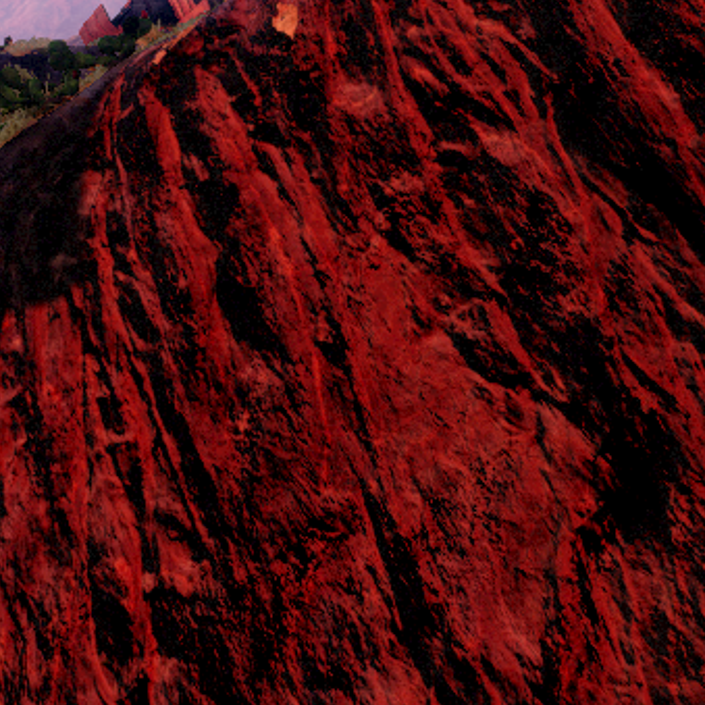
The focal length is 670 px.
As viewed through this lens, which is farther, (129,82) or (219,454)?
(129,82)

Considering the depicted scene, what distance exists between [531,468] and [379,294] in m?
0.76

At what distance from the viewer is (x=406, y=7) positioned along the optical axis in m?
2.42

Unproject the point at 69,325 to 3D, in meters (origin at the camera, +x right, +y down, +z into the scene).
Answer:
(-1.20, -0.13, 2.86)

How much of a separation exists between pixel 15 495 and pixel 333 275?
161 cm

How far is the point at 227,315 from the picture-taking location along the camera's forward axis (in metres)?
2.55

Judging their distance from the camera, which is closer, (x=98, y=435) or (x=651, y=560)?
(x=651, y=560)

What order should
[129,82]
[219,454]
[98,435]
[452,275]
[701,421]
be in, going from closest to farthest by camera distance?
[701,421] → [452,275] → [219,454] → [98,435] → [129,82]

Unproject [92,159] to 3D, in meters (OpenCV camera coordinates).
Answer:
(-1.25, -0.94, 3.15)

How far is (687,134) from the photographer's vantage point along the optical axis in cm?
205

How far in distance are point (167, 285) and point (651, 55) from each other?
6.47 ft

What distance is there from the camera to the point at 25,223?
320cm

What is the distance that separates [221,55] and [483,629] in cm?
256

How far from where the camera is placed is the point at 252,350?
2.46 metres

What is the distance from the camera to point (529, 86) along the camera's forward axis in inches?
85.3

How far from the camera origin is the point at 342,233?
241cm

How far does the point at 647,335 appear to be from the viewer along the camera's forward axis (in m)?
1.99

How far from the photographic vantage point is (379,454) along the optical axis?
2.23 meters

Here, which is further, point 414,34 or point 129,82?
point 129,82

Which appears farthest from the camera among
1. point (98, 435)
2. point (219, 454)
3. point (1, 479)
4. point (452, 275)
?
point (1, 479)

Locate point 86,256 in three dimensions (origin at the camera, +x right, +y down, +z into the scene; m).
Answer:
(-1.17, -0.43, 2.92)

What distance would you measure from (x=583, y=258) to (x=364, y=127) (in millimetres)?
944

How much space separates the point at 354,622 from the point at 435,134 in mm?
1634
